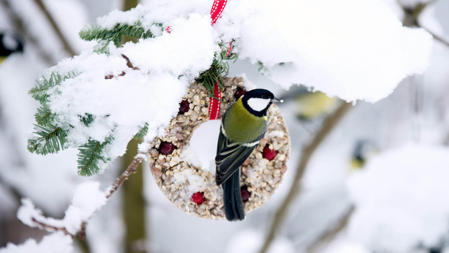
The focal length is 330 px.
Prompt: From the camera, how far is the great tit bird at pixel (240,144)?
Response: approximately 33.4 centimetres

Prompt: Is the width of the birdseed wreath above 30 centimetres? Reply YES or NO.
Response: NO

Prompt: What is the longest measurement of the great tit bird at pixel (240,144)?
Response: approximately 13.3 centimetres

